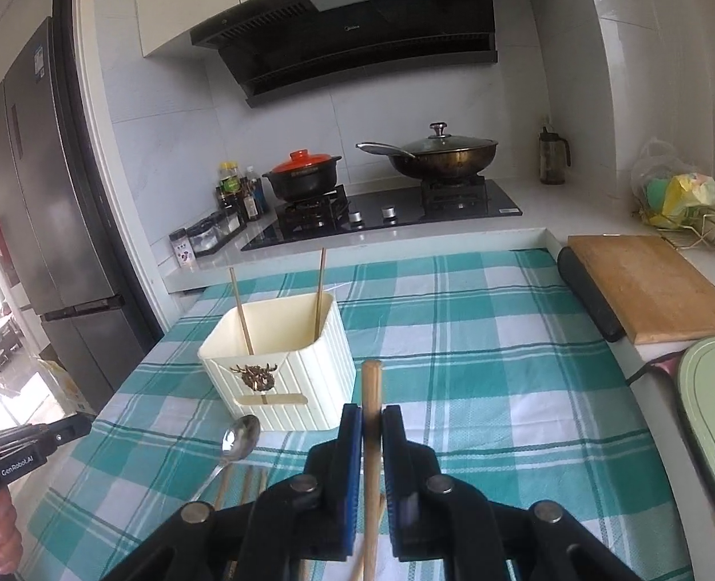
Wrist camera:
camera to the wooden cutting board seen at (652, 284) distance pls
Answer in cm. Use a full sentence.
Seen from the camera, the wooden cutting board seen at (652, 284) lies at a depth of 37.7 cm.
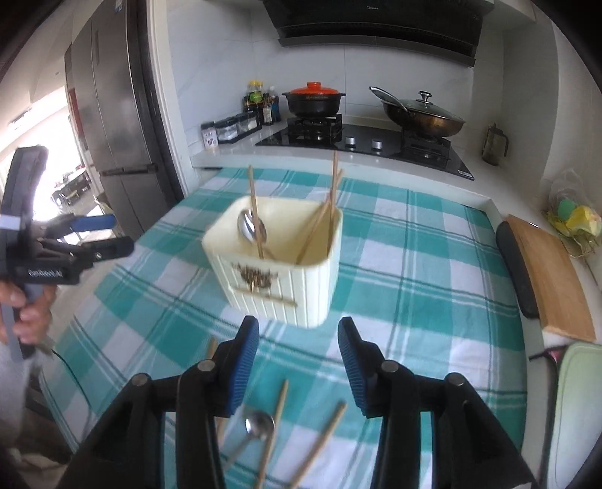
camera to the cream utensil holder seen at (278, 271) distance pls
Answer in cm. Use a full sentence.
Seen from the camera, the cream utensil holder seen at (278, 271) lies at a depth of 24.4 cm.
